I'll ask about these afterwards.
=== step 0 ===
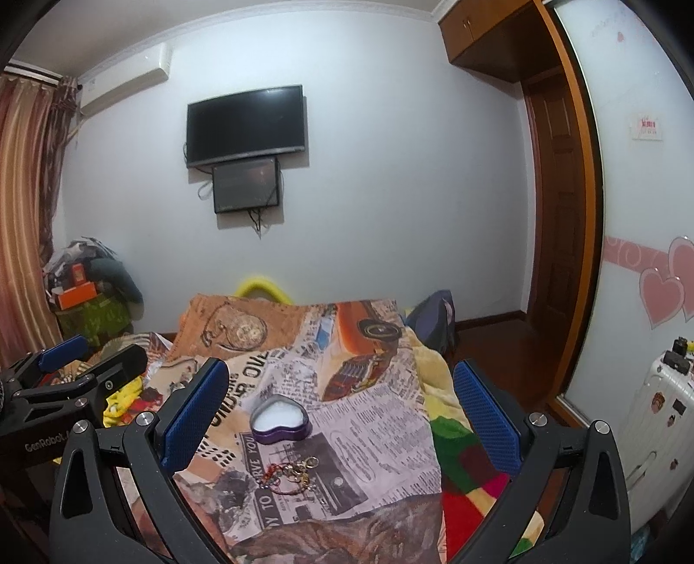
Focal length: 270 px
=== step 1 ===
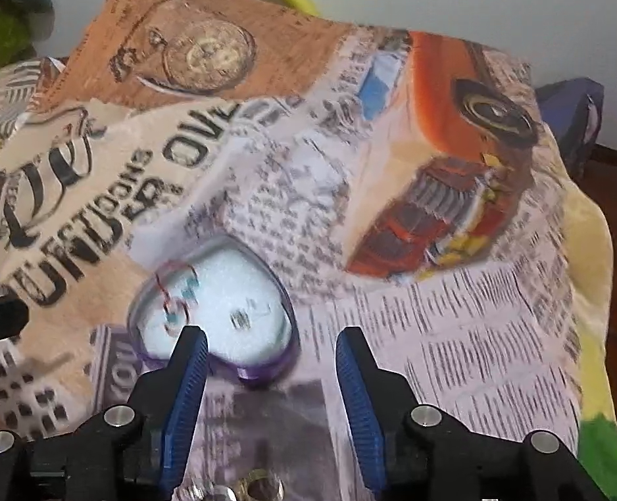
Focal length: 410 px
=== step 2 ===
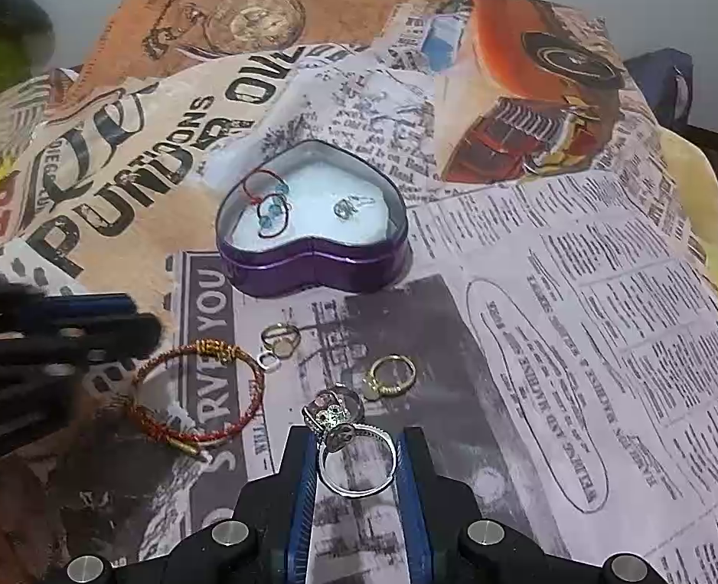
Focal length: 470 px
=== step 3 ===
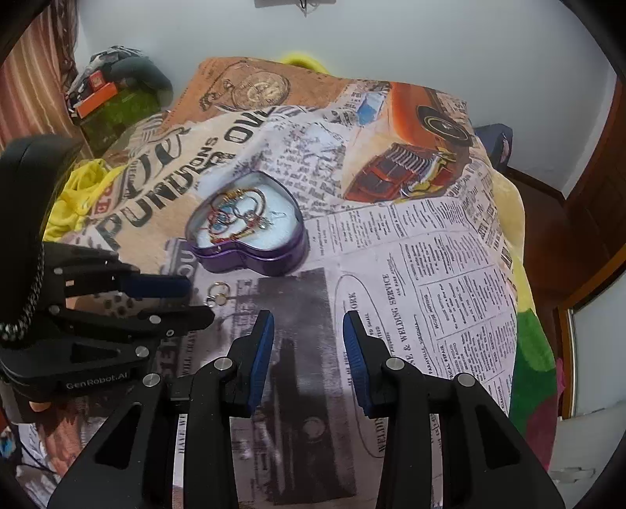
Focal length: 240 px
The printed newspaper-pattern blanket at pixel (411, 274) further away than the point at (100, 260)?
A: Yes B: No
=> A
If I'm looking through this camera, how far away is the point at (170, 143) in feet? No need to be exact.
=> 1 foot
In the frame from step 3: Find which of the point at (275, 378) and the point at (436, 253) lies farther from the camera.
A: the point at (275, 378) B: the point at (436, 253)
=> B
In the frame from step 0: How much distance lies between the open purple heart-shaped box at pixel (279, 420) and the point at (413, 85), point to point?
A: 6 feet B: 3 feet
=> A
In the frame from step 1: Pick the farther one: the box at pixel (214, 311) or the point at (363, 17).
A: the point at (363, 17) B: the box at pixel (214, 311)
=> A
